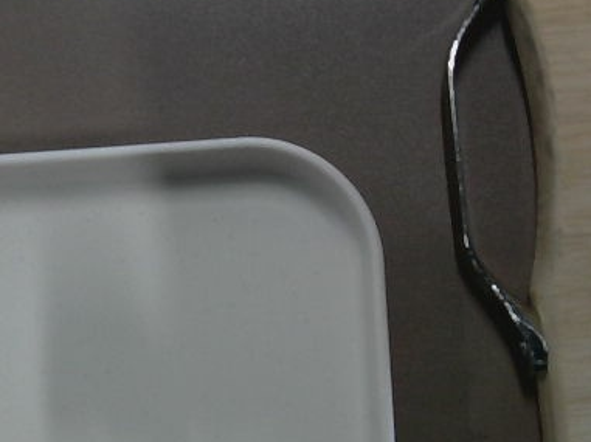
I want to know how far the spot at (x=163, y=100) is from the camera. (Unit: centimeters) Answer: I'd say 20.1 cm.
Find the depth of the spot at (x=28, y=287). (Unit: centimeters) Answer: Close to 19.9 cm.
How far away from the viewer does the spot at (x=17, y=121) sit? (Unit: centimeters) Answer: Somewhere near 20.3 cm.
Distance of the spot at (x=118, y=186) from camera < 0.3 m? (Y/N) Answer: Y
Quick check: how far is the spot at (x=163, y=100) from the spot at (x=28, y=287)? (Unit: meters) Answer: My estimate is 0.064 m.
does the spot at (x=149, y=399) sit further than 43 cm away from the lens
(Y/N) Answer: N
